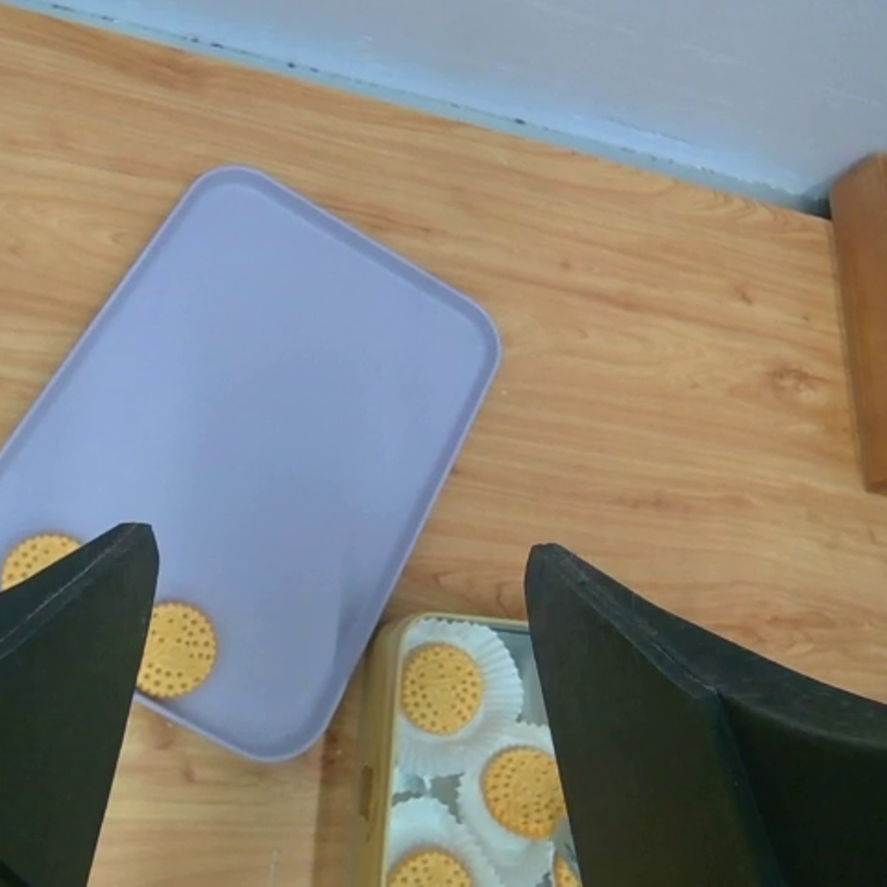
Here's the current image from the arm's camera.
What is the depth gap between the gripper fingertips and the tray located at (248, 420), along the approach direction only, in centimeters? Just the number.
22.9
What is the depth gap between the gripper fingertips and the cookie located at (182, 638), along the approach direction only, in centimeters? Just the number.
10.8
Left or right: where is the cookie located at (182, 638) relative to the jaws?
left
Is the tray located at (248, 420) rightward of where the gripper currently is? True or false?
false
